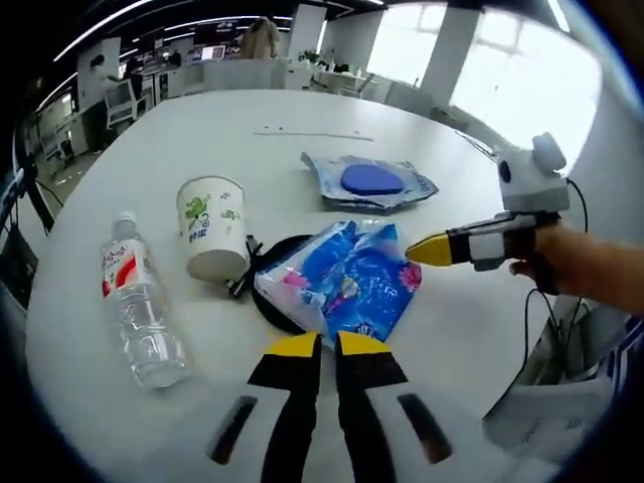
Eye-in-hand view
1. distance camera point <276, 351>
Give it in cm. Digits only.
9.0
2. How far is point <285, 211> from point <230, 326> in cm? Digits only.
14.9
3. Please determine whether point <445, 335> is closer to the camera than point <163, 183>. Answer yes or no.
yes
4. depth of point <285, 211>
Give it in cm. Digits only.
25.4
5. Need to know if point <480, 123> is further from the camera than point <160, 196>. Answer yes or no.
yes
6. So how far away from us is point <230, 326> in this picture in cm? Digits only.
15.2
